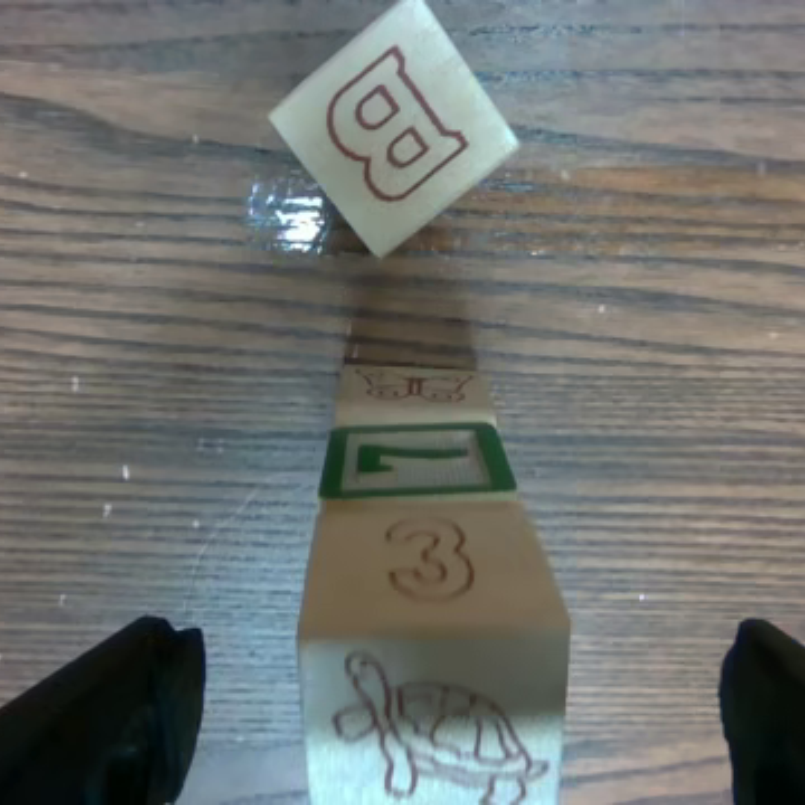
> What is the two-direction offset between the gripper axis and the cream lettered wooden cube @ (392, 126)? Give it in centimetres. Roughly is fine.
1 centimeter left, then 6 centimeters up
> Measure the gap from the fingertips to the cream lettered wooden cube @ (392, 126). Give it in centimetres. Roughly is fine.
8 centimeters
